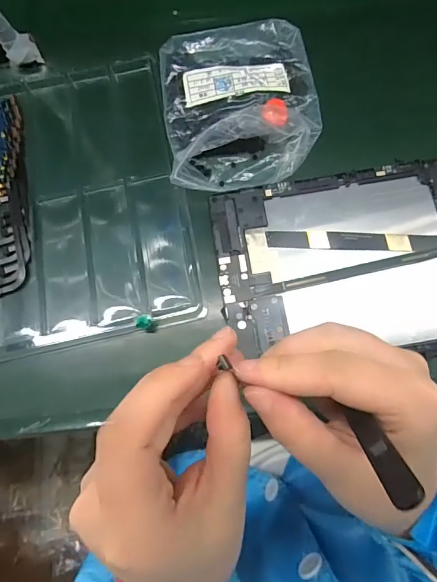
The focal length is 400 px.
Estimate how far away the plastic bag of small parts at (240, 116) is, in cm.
37.1
